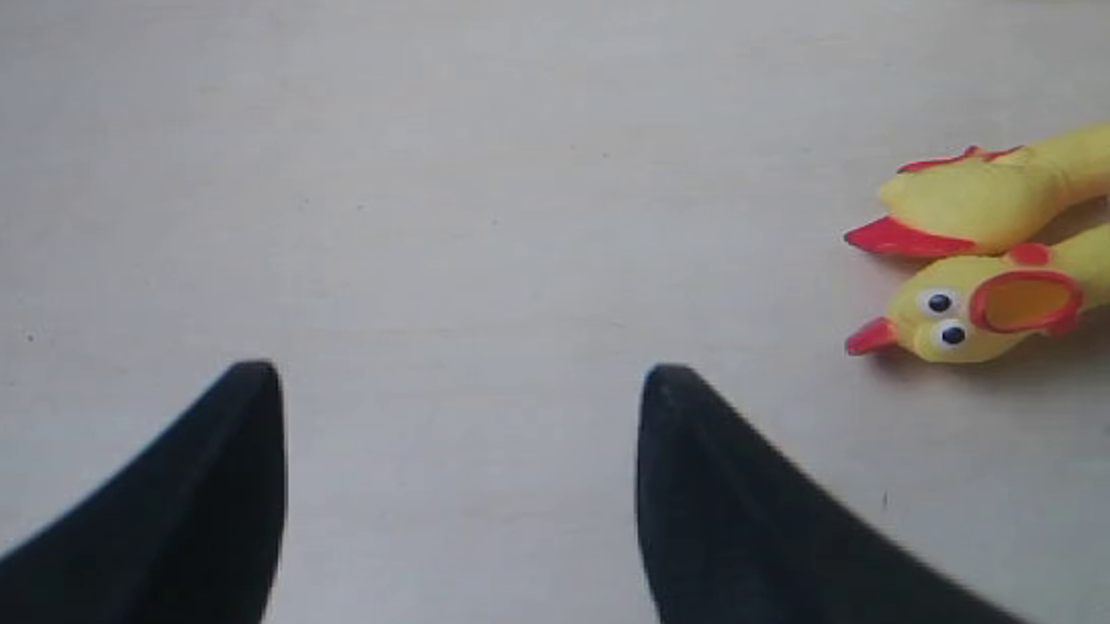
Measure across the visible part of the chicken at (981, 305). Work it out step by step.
Actual span ≈ 3.4 cm
Endpoints: (971, 257), (993, 357)
Apparent span = sqrt((993 - 971)^2 + (357 - 257)^2) = 102 px
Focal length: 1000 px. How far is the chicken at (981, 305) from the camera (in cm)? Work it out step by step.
Distance from the camera = focal length * actual span / apparent span = 1000 * 3.4 / 102 = 33.3 cm
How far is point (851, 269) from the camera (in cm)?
40.3
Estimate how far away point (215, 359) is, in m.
0.432
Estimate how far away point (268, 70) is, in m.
0.535
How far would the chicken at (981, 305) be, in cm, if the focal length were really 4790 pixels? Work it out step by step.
Distance from the camera = focal length * actual span / apparent span = 4790 * 3.4 / 102 = 159.7 cm
